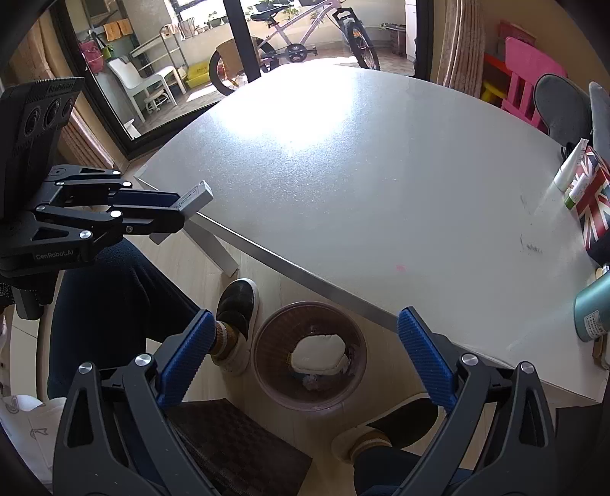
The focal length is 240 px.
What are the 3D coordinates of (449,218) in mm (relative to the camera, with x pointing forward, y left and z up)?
(208, -149, 30)

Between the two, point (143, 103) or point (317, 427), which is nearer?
point (317, 427)

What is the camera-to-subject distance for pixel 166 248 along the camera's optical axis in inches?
33.57

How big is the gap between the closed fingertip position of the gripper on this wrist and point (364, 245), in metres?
0.10

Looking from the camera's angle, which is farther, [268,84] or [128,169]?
[128,169]

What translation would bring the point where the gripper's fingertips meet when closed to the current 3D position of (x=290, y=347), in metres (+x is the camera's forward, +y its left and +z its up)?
(0.440, 0.039, -0.222)

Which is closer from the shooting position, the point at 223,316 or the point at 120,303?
the point at 120,303

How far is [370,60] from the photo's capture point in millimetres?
1307

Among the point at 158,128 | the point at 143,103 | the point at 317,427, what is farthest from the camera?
the point at 143,103

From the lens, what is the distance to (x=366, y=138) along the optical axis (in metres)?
0.29

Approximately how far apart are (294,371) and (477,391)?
22.36 inches

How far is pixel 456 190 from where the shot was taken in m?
0.23

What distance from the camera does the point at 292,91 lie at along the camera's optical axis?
0.42m

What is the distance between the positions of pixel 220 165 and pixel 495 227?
0.36 metres

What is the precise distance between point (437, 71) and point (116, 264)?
1.71m

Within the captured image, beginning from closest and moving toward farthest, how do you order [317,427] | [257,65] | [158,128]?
[317,427] < [257,65] < [158,128]

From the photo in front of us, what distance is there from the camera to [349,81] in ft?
1.37

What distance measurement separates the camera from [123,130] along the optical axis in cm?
118.1

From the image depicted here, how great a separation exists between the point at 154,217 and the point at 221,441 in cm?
41.2

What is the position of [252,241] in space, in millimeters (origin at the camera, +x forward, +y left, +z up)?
(233, 53, 6)

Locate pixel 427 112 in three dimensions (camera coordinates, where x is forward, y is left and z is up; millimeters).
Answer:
(317, -211, 233)

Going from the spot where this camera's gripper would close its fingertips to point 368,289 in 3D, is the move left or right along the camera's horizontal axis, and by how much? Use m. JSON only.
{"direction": "right", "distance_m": 0.051}

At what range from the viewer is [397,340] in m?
0.56

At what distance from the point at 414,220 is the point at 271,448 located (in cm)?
52.8

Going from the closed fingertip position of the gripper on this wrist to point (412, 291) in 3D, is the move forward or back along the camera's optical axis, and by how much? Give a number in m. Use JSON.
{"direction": "forward", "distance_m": 0.051}

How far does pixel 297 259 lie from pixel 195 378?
0.62m

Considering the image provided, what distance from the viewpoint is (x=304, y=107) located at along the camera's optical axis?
367mm
